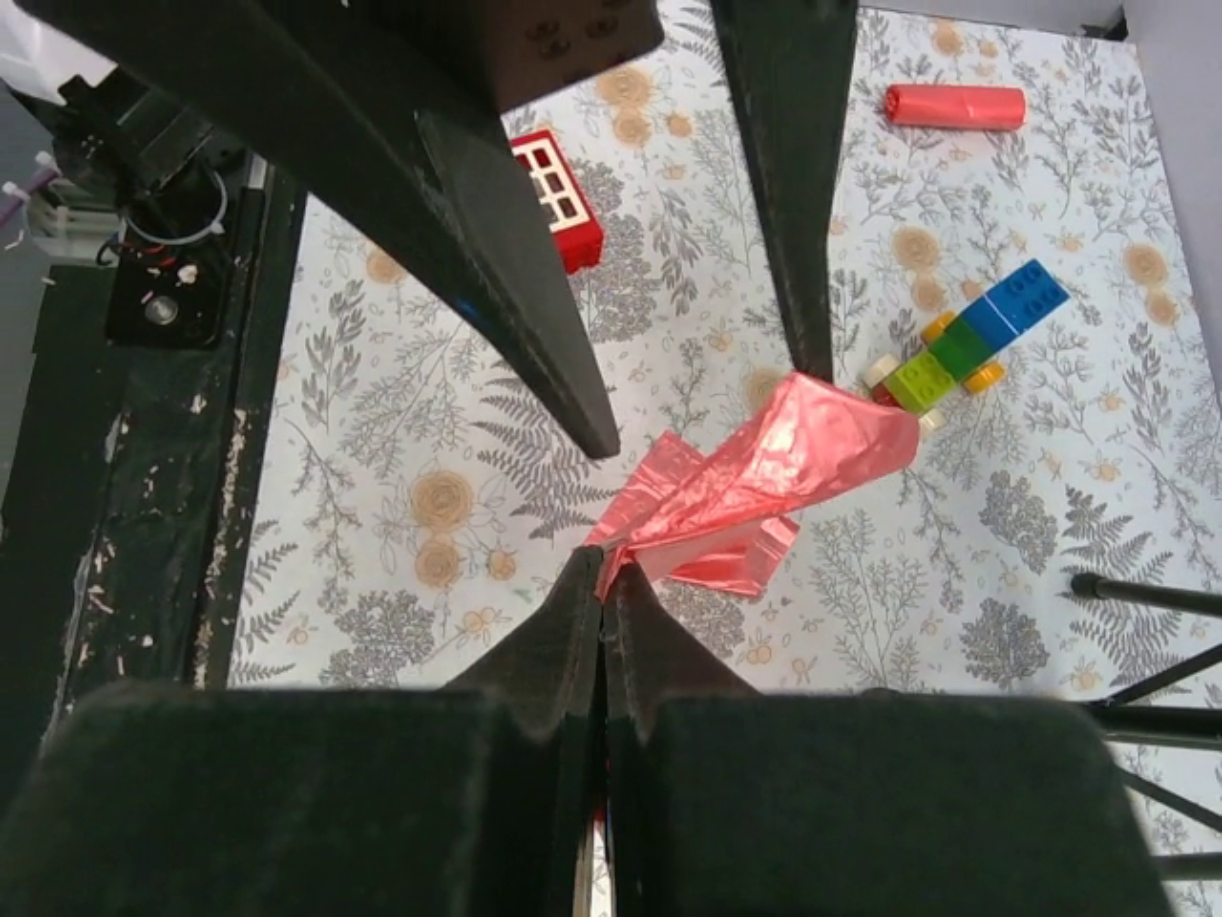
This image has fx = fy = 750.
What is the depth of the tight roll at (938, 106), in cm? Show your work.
Physical size ≈ 12.0 cm
Edge pixels: (884, 105), (1024, 109)
Size in pixels = √((1024 - 884)² + (109 - 105)²) = 140 px
Depth = focal length × physical size / size in pixels = 750 × 12.0 / 140 = 64.3 cm
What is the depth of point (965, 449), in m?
0.541
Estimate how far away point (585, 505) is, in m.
0.493
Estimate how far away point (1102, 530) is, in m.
0.537
